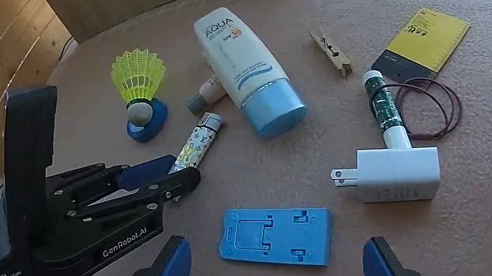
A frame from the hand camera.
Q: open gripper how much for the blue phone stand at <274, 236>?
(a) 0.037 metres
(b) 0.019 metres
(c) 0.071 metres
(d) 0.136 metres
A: (a)
